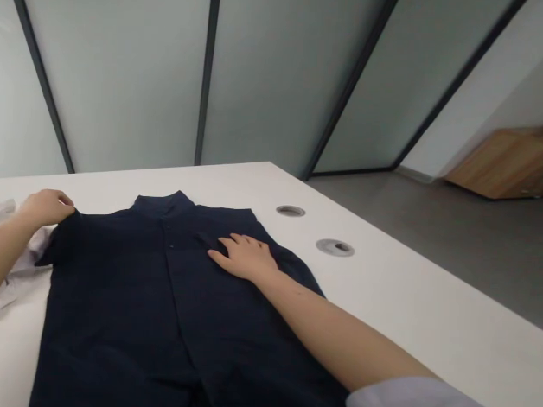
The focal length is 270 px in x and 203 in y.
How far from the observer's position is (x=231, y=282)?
18.06 inches

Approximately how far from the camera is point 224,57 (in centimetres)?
177.0

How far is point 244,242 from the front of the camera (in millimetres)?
552

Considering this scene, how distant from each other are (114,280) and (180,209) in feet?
1.010

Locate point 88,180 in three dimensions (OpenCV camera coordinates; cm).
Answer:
(-55.0, -11.1, 73.4)

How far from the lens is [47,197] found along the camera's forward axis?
1.039ft

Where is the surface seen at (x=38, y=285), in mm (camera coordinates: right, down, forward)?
(-380, 186, 340)

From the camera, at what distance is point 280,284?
17.57 inches

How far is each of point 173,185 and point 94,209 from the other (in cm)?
26.1

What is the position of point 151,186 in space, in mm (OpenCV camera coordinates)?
(-328, -77, 744)

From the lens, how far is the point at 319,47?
197.1cm

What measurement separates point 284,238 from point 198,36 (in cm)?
169.3

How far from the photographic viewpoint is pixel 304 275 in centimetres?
53.2

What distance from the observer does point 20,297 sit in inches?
12.11

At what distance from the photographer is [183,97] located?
1795 mm

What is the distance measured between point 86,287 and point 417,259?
62.9 centimetres

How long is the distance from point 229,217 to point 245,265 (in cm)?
21.0
